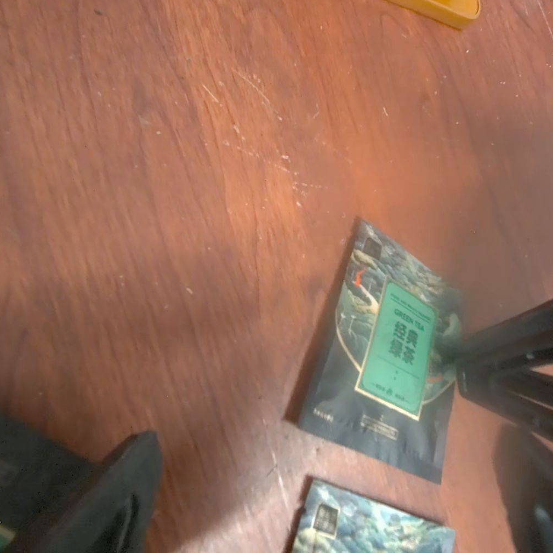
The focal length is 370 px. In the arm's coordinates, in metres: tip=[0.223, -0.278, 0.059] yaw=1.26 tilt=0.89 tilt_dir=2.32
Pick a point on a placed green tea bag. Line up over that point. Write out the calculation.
Placed green tea bag: pixel (377, 405)
Spot straight below the gripper: (259, 414)
Offset right in the picture ≈ 0.053 m
Offset up in the picture ≈ -0.001 m
Picture right, in the arm's axes = (cos(yaw), sin(yaw)) = (cos(1.26), sin(1.26)) = (0.306, 0.952)
Picture up, in the arm's axes = (-sin(yaw), cos(yaw)) = (-0.952, 0.306)
Move = offset right * picture right + offset up * picture up = 0.053 * (0.306, 0.952) + (-0.001) * (-0.952, 0.306) = (0.017, 0.050) m
Goal = tip + move = (0.223, -0.278) + (0.017, 0.050) = (0.240, -0.228) m
Length of the move = sqrt(0.017^2 + 0.050^2) = 0.053 m
Lined up before the move (within 0.02 m)? 0.053 >= 0.02, so no
